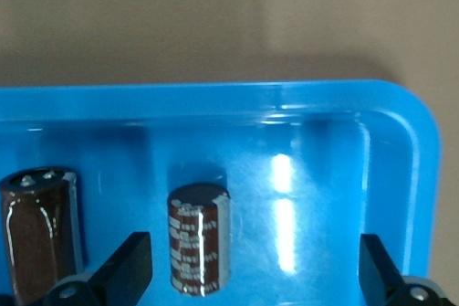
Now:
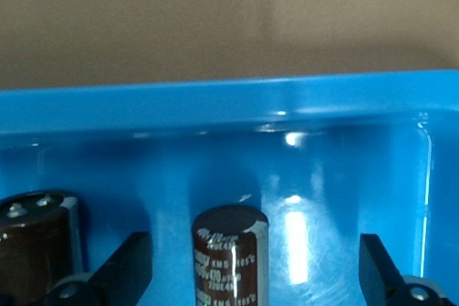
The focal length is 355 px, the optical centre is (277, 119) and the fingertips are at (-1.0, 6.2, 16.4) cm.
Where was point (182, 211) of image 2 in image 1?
[162, 186]
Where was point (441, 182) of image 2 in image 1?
[376, 168]
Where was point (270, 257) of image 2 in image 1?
[233, 226]
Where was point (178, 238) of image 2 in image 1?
[158, 209]
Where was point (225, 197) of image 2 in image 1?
[197, 176]
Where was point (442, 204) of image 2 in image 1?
[376, 186]
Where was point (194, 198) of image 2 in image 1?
[171, 176]
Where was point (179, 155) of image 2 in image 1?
[161, 141]
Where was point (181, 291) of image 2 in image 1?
[160, 253]
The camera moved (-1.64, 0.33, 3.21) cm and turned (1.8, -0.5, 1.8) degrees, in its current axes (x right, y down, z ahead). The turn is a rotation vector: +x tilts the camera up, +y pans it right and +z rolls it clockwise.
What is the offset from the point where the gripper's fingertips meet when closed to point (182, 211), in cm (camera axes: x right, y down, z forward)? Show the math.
Same point in image 1: (162, 186)
Lens distortion: small
With the camera's turn undone = (162, 186) rotated by (-1.8, 0.5, -1.8) degrees = (167, 201)
Parallax in x = 167 - 182 = -15 px
Pixels from centre = 167 - 277 = -110 px
Depth = (focal length · move right - pixels from centre · move ahead) / parallax = (355 · (-1.64) - (-110) · 3.21) / (-15) = (-582.2 - (-353.1)) / (-15) = -229.1 / (-15) = 15.3 cm
Right of the camera = (x - centre x) · depth / focal length = (182 - 277) · 15.3 / 355 = -4.1 cm
Down from the camera = (y - centre y) · depth / focal length = (211 - 119) · 15.3 / 355 = 4.0 cm
From the fingertips = (right, down, depth) - fingertips = (-4.1, 4.0, 15.3) - (-1.0, 6.2, 16.4) = (-3.1, -2.2, -1.1) cm
Between the fingers? no
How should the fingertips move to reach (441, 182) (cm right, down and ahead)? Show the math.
Same point in image 1: (376, 168)
Lens distortion: small
With the camera's turn undone = (376, 168) rotated by (-1.8, 0.5, -1.8) degrees = (382, 176)
Parallax in x = 382 - 441 = -59 px
Pixels from centre = 382 - 277 = 105 px
Depth = (focal length · move right - pixels from centre · move ahead) / parallax = (355 · (-1.64) - 105 · 3.21) / (-59) = (-582.2 - 337.05) / (-59) = -919.25 / (-59) = 15.6 cm
Right of the camera = (x - centre x) · depth / focal length = (441 - 277) · 15.6 / 355 = 7.2 cm
Down from the camera = (y - centre y) · depth / focal length = (182 - 119) · 15.6 / 355 = 2.8 cm
From the fingertips = (right, down, depth) - fingertips = (7.2, 2.8, 15.6) - (-1.0, 6.2, 16.4) = (8.2, -3.4, -0.8) cm
Between the fingers? no
